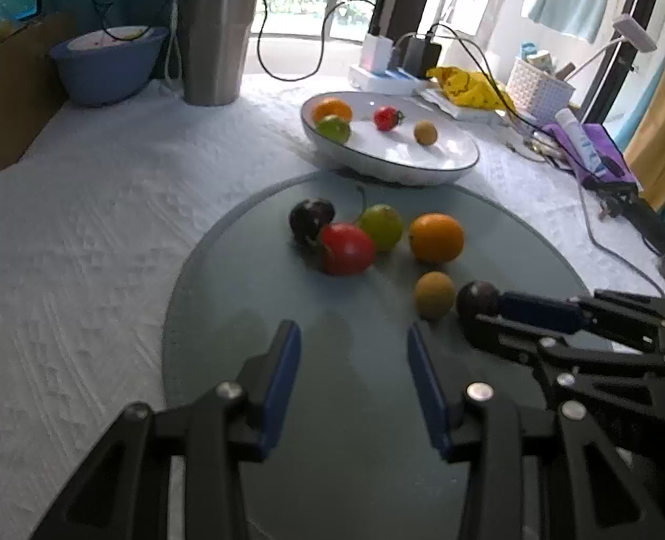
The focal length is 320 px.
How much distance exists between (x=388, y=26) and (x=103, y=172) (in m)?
0.50

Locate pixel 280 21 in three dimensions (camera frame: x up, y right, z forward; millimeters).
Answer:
(1441, -332, 1454)

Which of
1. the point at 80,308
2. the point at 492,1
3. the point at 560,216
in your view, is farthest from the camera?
the point at 492,1

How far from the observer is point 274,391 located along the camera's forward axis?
83mm

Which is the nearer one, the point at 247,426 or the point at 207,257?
the point at 247,426

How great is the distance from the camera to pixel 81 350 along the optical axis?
127mm

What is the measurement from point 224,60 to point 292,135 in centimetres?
12.2

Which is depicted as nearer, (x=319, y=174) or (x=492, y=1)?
(x=319, y=174)

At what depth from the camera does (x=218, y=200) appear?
21.6 centimetres

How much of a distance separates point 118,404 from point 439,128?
0.38 meters

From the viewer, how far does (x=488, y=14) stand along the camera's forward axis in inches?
56.93

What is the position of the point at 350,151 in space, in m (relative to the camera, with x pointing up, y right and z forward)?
(0.087, 0.013, 0.225)

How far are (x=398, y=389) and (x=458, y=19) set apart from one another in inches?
96.89

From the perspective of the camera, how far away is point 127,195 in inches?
7.92

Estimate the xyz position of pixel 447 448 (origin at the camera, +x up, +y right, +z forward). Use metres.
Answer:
(-0.044, 0.027, 0.066)

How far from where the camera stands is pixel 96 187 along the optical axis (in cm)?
19.9

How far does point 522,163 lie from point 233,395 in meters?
0.43

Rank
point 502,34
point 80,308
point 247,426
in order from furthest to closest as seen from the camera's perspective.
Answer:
point 502,34, point 80,308, point 247,426

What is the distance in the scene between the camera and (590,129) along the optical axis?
428 mm

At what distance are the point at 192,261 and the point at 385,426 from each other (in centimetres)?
13.8

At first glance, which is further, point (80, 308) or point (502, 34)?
point (502, 34)

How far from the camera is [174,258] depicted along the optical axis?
0.581 ft

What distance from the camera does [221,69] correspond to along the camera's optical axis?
0.28 m
